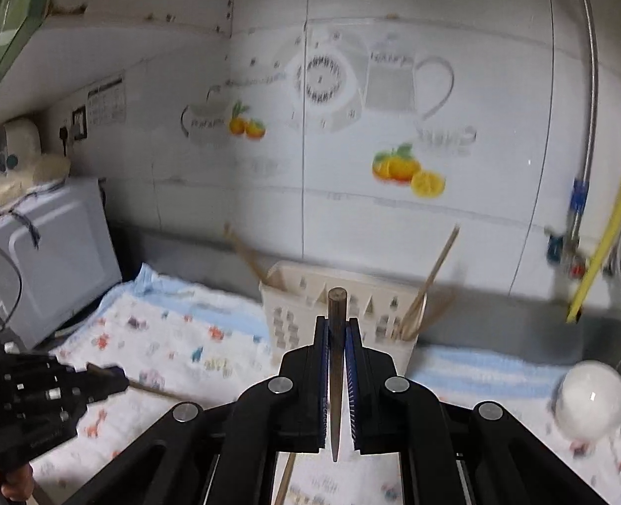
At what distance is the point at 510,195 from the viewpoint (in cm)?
33.5

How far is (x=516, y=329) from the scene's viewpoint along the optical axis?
0.385 metres

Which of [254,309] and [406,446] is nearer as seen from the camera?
[406,446]

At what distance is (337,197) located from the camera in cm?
43.0

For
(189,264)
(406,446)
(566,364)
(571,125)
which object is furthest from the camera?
(189,264)

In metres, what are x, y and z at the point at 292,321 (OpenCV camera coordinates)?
(-0.023, 0.084, 0.367)

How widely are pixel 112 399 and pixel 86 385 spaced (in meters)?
0.245

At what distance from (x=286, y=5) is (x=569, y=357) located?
720mm

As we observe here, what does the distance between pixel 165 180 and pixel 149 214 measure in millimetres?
105

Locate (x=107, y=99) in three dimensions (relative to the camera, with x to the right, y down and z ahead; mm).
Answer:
(-464, -339, 510)

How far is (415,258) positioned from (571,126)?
300 mm

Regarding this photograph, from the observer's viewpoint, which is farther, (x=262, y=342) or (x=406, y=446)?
(x=262, y=342)

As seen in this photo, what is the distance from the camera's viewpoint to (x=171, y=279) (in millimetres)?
589

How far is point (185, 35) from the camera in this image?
0.322m

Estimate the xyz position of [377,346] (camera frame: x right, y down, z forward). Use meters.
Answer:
(0.075, 0.108, 0.333)

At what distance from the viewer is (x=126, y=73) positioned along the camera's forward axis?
0.465 m

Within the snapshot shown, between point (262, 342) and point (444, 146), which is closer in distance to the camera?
point (444, 146)

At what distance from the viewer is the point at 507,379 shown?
0.371 metres

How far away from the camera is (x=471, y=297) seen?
39.8 centimetres

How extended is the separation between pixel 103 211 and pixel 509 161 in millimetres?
728

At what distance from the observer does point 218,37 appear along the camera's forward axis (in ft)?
1.200

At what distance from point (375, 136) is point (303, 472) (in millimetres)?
422

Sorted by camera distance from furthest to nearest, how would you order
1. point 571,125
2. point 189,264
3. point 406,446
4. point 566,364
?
point 189,264 > point 566,364 > point 571,125 > point 406,446
